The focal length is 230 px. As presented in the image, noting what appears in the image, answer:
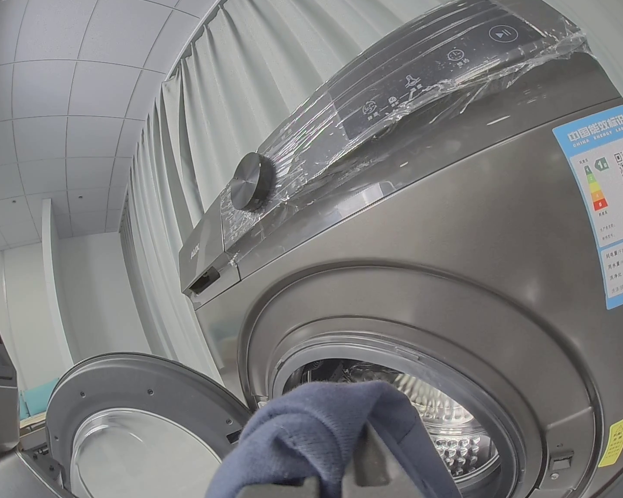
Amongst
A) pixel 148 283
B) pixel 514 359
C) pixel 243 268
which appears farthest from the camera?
pixel 148 283

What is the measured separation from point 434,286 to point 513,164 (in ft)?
0.298

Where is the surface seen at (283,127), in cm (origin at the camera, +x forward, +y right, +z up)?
(20.8, -2.7, 11.8)

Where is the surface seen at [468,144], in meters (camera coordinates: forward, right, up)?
(0.111, 0.091, 0.065)

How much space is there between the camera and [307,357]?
218 millimetres

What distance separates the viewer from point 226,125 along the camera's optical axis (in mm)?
1159

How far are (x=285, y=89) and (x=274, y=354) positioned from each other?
1082 mm

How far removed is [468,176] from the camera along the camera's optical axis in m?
0.114

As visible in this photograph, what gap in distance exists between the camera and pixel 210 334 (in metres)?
0.363

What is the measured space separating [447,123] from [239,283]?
258 millimetres

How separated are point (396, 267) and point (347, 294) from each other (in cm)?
5.2

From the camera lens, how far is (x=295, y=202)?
0.633 ft

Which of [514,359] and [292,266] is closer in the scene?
[514,359]

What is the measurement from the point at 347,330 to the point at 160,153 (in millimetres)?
1970

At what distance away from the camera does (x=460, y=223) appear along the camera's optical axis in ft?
0.395

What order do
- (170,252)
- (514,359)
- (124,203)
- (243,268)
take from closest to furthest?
(514,359)
(243,268)
(170,252)
(124,203)

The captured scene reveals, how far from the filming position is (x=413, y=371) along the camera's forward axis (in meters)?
0.148

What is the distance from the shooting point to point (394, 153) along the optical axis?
0.457ft

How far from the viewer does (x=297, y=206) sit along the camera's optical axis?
0.635 feet

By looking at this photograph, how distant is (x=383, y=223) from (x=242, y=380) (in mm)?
331

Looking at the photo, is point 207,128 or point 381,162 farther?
point 207,128

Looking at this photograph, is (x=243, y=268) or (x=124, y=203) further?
(x=124, y=203)

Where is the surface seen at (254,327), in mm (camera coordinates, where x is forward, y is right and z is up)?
(282, -76, -101)
